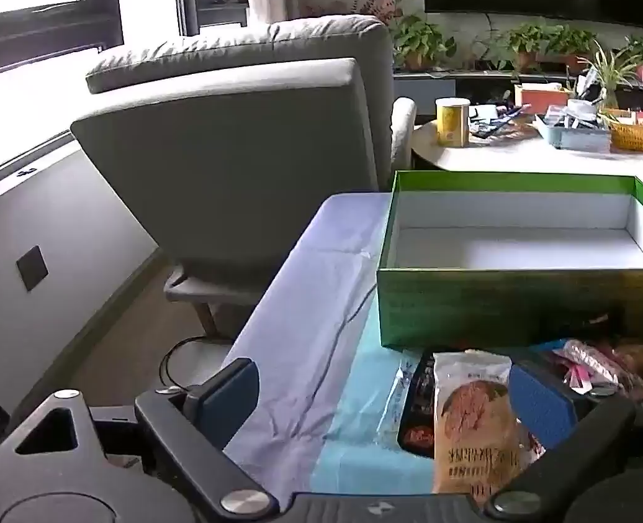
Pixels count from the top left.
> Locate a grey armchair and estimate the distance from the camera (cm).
<257, 134>, 72.9 centimeters
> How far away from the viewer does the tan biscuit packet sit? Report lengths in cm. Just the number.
22.8
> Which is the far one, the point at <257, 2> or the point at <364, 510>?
point at <257, 2>
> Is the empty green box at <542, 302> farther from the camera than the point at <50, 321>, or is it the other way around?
point at <50, 321>
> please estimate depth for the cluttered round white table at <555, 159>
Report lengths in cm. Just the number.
95.5
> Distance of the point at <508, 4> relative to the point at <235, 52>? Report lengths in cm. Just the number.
218.3
